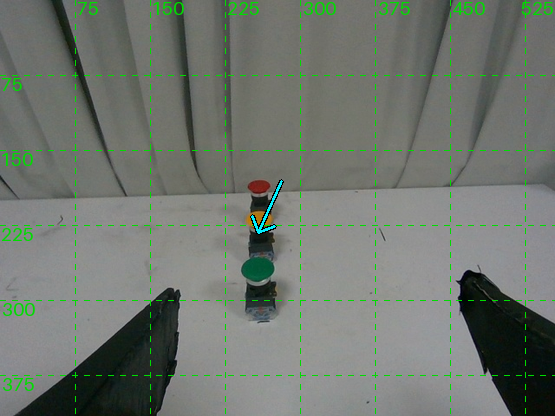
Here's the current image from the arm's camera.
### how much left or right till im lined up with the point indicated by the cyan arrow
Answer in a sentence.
The lateral move that lines the hand up with the point indicated by the cyan arrow is 1.4 inches left.

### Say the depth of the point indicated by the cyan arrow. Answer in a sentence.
From the viewpoint of this photo, the point indicated by the cyan arrow is 19.0 inches away.

